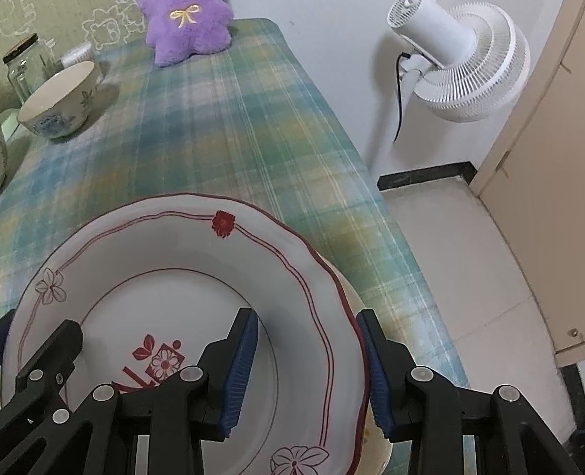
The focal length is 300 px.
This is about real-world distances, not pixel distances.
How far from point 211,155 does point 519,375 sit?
3.815ft

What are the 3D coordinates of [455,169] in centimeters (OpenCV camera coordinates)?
(71.0, -30.1, 115.0)

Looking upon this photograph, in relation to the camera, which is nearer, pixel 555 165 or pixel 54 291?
pixel 54 291

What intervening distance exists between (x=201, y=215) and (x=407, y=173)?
3.587 feet

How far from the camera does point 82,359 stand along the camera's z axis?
4.72 inches

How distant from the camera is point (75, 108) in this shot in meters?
0.261

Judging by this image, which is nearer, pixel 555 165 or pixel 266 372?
pixel 266 372

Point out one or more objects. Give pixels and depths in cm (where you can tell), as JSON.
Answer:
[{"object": "white plate", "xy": [191, 249], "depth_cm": 14.1}, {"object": "white standing fan", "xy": [458, 55], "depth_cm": 41.0}, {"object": "cream plate", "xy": [377, 457]}]

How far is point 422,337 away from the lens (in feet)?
0.585

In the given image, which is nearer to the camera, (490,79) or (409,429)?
(409,429)

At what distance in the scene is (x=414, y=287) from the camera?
197mm

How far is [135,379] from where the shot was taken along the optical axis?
115 millimetres

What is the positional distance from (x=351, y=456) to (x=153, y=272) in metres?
0.125

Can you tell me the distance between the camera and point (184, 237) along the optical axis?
140 mm

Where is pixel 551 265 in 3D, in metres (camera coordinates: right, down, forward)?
(0.947, 0.099, 0.787)

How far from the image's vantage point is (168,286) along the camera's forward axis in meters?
0.141

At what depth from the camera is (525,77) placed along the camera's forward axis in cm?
35.1

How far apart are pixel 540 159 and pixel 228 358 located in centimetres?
113.3
